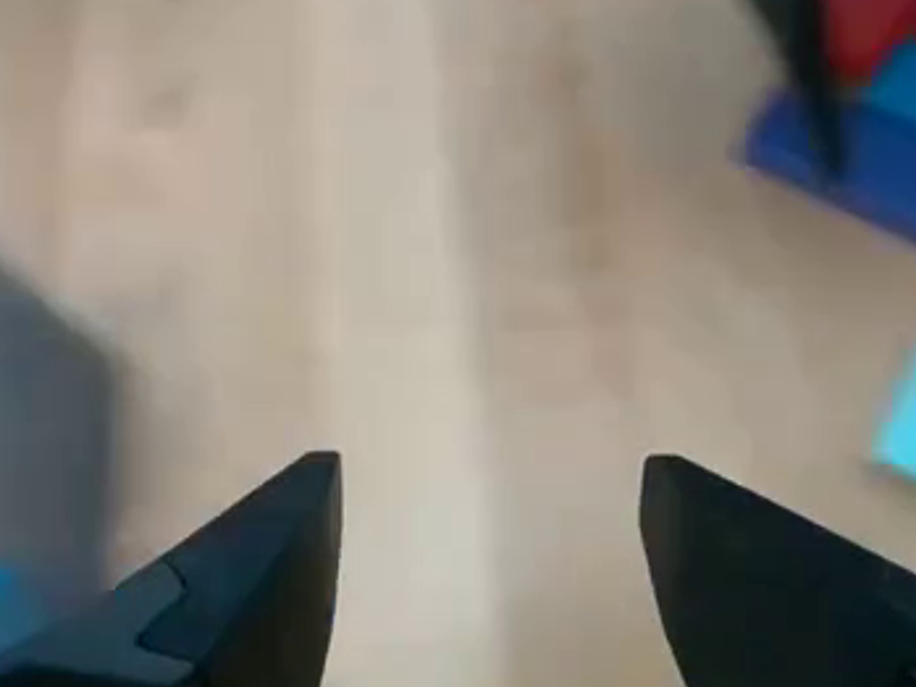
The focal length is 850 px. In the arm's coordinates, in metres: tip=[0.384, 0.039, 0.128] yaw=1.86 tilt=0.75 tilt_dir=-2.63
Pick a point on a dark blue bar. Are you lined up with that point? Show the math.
Dark blue bar: at (909, 176)
Spot straight below the gripper: (552, 607)
Error right in the image ≈ 0.106 m
Error up in the image ≈ 0.110 m
Image right, in the arm's axes = (cos(yaw), sin(yaw)) = (cos(1.86), sin(1.86)) = (-0.285, 0.958)
Image up, in the arm's axes = (-sin(yaw), cos(yaw)) = (-0.958, -0.285)
Move = error right · image right + error up · image up = 0.106 · (-0.285, 0.958) + 0.110 · (-0.958, -0.285) = (-0.136, 0.070) m
Target = tip + move = (0.384, 0.039) + (-0.136, 0.070) = (0.248, 0.109) m
Length of the move = √((-0.136)² + 0.070²) = 0.153 m
Lined up (within 0.02 m)? 0.153 ≥ 0.02, so no
